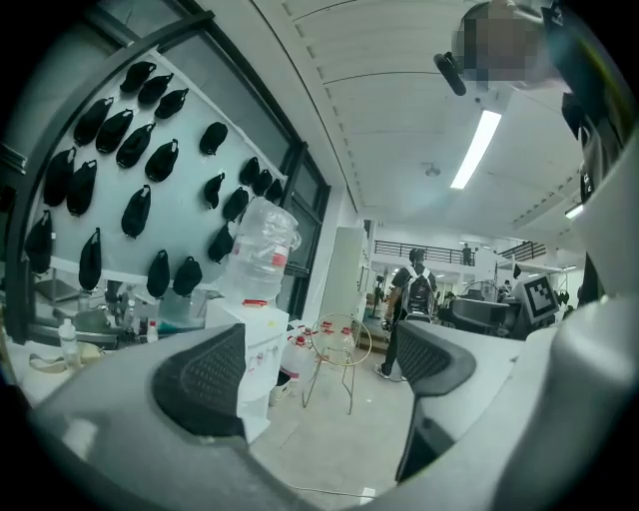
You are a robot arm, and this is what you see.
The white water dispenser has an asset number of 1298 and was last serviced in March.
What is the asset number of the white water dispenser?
1298
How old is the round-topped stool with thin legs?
Can't tell from the photo.
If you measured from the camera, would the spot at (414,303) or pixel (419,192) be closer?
the spot at (414,303)
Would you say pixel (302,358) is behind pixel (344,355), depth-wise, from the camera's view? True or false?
false
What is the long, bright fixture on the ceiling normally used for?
It is used to light up the room.
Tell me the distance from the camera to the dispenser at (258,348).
~0.54 m
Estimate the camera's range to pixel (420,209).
~2.91 m
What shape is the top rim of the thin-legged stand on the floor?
Round, like a ring.
